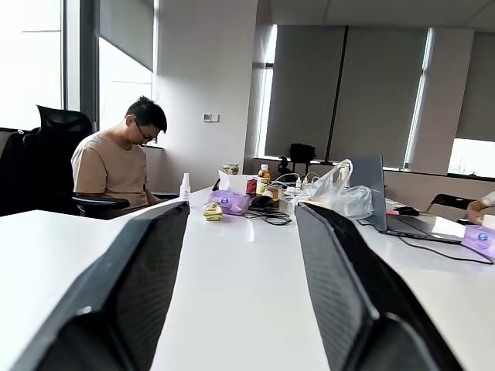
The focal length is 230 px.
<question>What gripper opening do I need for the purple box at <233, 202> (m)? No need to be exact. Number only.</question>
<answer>0.07</answer>
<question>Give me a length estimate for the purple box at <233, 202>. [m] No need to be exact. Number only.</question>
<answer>0.13</answer>
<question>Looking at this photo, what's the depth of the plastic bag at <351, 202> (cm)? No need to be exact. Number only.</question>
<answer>82</answer>
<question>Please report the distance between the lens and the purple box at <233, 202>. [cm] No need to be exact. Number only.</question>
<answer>79</answer>
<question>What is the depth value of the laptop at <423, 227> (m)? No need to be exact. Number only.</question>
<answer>0.80</answer>
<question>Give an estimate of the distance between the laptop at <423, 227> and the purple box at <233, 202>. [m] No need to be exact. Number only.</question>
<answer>0.66</answer>
